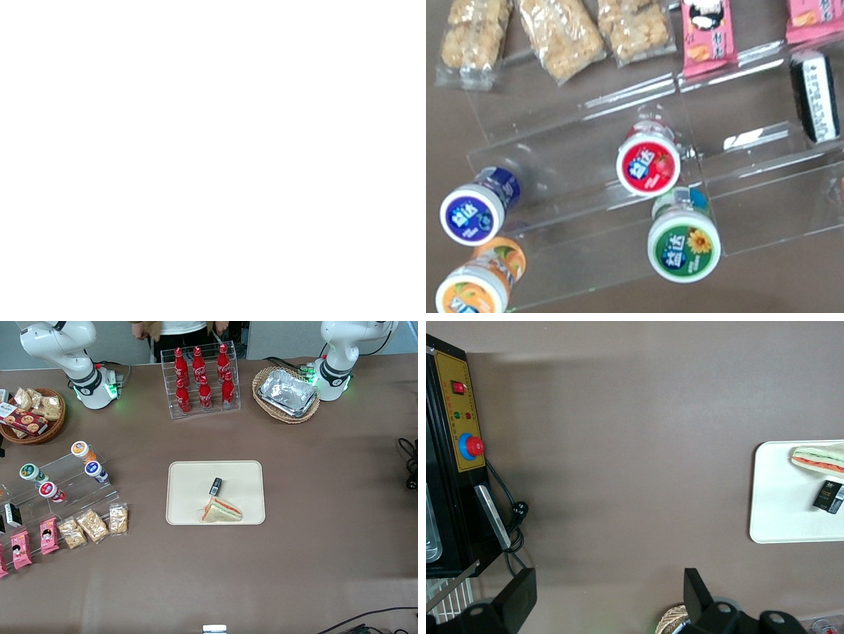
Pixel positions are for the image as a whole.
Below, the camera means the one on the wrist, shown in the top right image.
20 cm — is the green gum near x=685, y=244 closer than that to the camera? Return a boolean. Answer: false
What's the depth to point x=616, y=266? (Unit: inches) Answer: 24.2 in
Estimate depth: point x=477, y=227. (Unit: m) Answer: 0.428 m
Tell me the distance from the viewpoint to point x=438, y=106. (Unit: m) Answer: 0.579 m
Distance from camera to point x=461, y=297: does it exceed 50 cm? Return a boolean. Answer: false
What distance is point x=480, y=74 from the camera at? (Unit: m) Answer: 0.518 m
